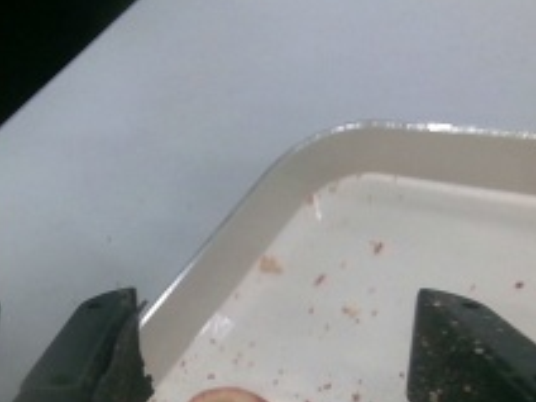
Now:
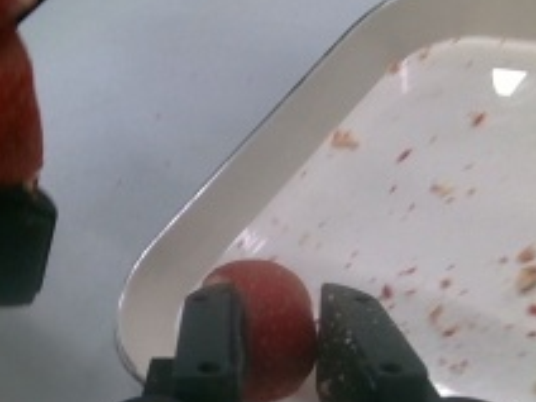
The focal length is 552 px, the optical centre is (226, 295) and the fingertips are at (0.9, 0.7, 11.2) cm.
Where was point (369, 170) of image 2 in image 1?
[291, 293]
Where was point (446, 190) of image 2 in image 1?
[354, 312]
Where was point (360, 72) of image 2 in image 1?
[281, 202]
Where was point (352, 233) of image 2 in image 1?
[278, 352]
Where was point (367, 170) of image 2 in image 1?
[290, 293]
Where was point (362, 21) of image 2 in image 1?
[279, 163]
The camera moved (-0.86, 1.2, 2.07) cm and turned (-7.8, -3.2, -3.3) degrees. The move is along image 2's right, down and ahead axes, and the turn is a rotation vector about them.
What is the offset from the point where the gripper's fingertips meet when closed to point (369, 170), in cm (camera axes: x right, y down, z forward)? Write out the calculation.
Same point in image 1: (291, 293)
Lens distortion: small
Corrected for the turn = (291, 293) rotated by (7.8, 3.2, 3.3) degrees = (325, 222)
Shift in y = 222 − 170 = 52 px
Pixels from centre = 222 − 295 = -73 px
Depth = (focal length × move down − pixels from centre × move ahead) ÷ shift = (552 × 1.2 − (-73) × 2.07) ÷ 52 = (662.4 − (-151.11)) ÷ 52 = 813.51 ÷ 52 = 15.6 cm
Right of the camera = (x − centre x) × depth ÷ focal length = (369 − 226) × 15.6 ÷ 552 = 4.0 cm
Down from the camera = (y − centre y) × depth ÷ focal length = (170 − 295) × 15.6 ÷ 552 = -3.5 cm
Offset = (right, down, depth) − fingertips = (4.0, -3.5, 15.6) − (0.9, 0.7, 11.2) = (3.1, -4.2, 4.4) cm
Between the fingers? no
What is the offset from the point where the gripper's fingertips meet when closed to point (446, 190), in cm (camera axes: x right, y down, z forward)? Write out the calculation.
Same point in image 1: (354, 312)
Lens distortion: small
Corrected for the turn = (354, 312) rotated by (7.8, 3.2, 3.3) degrees = (389, 245)
Shift in x = 389 − 446 = -57 px
Pixels from centre = 389 − 226 = 163 px
Depth = (focal length × move right − pixels from centre × move ahead) ÷ shift = (552 × (-0.86) − 163 × 2.07) ÷ (-57) = (-474.72 − 337.41) ÷ (-57) = -812.13 ÷ (-57) = 14.2 cm
Right of the camera = (x − centre x) × depth ÷ focal length = (446 − 226) × 14.2 ÷ 552 = 5.7 cm
Down from the camera = (y − centre y) × depth ÷ focal length = (190 − 295) × 14.2 ÷ 552 = -2.7 cm
Offset = (right, down, depth) − fingertips = (5.7, -2.7, 14.2) − (0.9, 0.7, 11.2) = (4.8, -3.4, 3.0) cm
Between the fingers? no
